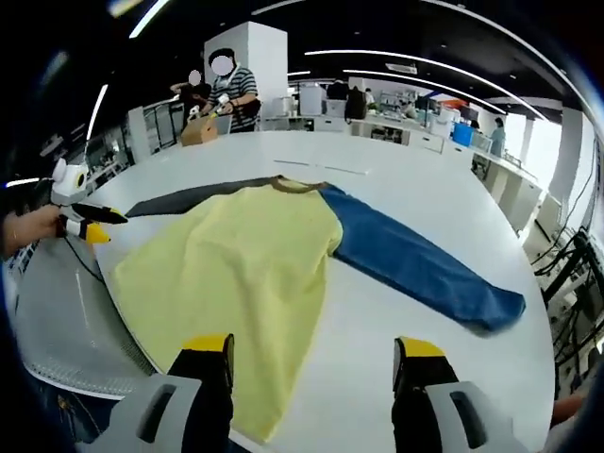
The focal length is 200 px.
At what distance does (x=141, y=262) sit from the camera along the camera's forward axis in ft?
0.826

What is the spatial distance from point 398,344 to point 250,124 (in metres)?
1.809

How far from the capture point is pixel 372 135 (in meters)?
4.018

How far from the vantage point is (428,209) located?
363 mm

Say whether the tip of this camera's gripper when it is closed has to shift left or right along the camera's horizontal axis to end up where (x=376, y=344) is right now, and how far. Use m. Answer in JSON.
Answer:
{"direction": "right", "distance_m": 0.050}

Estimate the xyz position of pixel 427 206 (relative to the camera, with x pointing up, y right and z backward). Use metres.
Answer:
(0.083, 0.255, -0.375)

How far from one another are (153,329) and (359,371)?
0.231 meters

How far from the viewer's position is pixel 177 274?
0.761 ft

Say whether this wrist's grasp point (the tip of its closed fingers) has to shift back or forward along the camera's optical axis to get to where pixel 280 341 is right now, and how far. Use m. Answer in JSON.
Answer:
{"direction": "forward", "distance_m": 0.040}

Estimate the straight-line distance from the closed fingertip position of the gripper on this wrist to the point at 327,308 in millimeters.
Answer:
75

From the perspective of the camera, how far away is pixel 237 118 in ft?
4.343

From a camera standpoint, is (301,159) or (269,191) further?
(301,159)

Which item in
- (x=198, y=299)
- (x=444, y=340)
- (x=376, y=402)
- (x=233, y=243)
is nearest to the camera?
(x=376, y=402)

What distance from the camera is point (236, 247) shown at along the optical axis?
0.262 metres

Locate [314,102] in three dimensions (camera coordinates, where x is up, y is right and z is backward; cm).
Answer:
(176.0, 5.6, -201.9)

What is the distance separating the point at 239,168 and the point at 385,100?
606.0cm

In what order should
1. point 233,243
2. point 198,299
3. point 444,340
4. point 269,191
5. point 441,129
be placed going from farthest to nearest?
point 441,129 > point 269,191 > point 233,243 > point 198,299 > point 444,340

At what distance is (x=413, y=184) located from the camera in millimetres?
460

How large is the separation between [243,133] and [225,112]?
0.382 metres

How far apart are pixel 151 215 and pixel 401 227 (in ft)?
1.816

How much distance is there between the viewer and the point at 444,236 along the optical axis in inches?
11.58

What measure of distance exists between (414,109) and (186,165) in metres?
5.929

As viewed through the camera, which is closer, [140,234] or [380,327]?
[380,327]

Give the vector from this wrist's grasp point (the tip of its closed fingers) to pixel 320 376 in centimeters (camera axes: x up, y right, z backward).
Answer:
(-5.7, -0.3, -1.7)

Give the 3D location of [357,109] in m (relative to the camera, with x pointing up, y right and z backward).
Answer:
(1.579, 0.550, -1.911)

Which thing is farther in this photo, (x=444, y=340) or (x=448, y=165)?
(x=448, y=165)

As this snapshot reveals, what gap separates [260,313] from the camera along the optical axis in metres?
0.191
